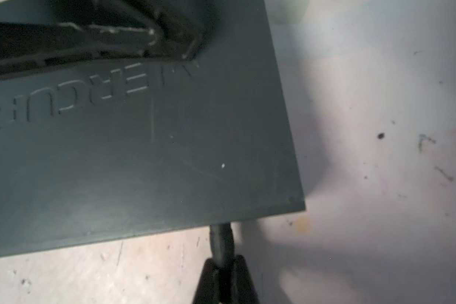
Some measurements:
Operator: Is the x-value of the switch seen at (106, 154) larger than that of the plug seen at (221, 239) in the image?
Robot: no
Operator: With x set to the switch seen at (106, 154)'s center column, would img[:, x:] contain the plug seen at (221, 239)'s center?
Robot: yes
